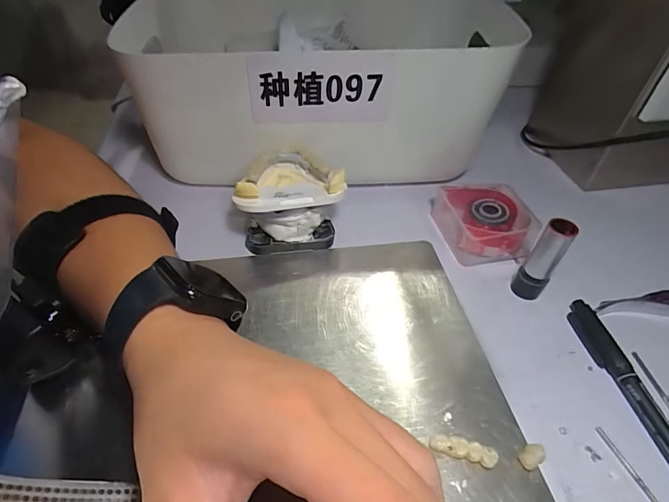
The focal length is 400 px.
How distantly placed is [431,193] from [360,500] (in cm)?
28.0

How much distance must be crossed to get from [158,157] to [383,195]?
20.0 cm

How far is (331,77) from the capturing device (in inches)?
10.84

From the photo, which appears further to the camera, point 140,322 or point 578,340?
point 578,340

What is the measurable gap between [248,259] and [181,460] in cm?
17.9

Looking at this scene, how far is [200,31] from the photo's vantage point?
1.593 ft

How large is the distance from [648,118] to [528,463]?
0.866ft

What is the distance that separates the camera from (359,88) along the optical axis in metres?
0.288

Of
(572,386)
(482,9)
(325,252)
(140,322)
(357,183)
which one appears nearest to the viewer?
(140,322)

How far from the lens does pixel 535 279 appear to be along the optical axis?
27.3cm

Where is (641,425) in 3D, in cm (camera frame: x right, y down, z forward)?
(15.9, 9.1, 22.6)

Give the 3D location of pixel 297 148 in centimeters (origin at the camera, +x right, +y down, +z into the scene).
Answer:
(-2.9, -7.8, 30.6)

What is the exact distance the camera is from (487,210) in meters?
0.304

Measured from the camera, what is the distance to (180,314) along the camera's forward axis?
0.181 meters

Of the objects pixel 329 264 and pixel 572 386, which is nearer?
pixel 572 386

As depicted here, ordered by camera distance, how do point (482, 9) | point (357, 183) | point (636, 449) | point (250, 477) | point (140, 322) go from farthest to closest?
point (482, 9) > point (357, 183) > point (636, 449) > point (140, 322) > point (250, 477)

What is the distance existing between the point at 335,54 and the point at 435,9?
0.166 metres

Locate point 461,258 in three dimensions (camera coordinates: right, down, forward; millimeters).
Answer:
(93, 5, 308)

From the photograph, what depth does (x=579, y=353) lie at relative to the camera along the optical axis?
258 millimetres

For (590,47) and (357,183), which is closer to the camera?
(357,183)

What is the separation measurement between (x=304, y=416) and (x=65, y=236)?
6.62 inches

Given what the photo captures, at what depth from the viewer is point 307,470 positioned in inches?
4.69

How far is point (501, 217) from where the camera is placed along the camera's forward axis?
0.301 m
